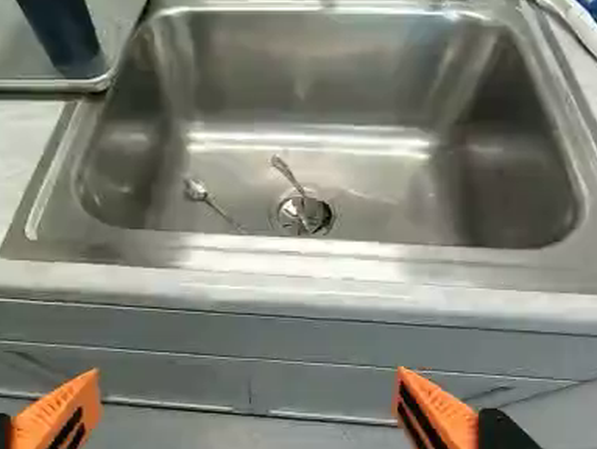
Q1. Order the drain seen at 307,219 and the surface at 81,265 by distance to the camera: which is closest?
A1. The surface at 81,265.

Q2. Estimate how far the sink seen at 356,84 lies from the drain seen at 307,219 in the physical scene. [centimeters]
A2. Approximately 23.5 centimetres.

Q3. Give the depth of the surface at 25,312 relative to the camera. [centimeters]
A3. Approximately 35.4 centimetres.

